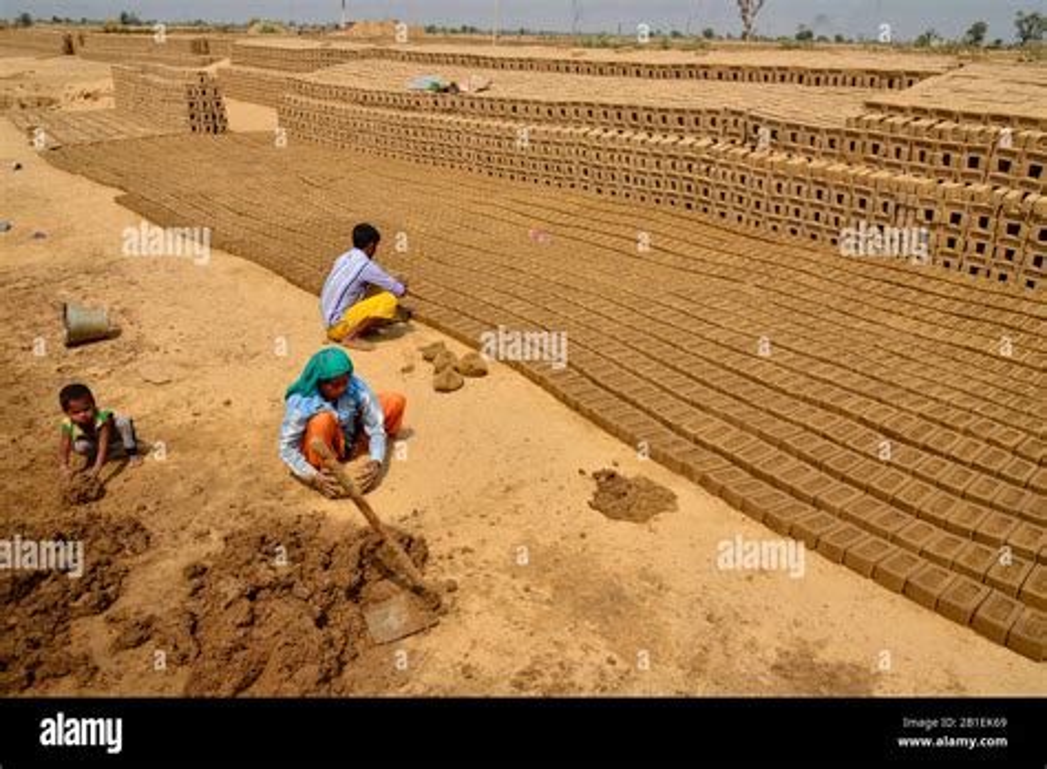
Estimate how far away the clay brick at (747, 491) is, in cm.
436.9
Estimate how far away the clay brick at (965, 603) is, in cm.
356.6
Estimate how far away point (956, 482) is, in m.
4.281
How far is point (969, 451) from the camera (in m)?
4.486
